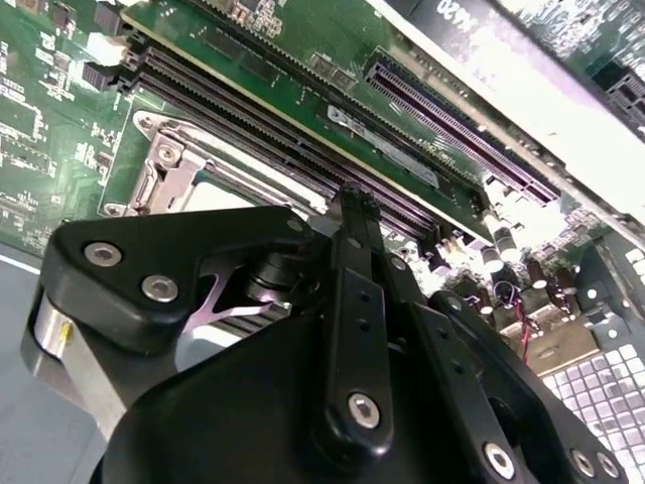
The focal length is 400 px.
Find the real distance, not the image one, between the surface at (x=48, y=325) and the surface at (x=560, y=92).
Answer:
10.0 cm
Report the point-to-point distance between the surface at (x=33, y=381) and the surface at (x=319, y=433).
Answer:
18.9 cm
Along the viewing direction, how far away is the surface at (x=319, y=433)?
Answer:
6.1 cm
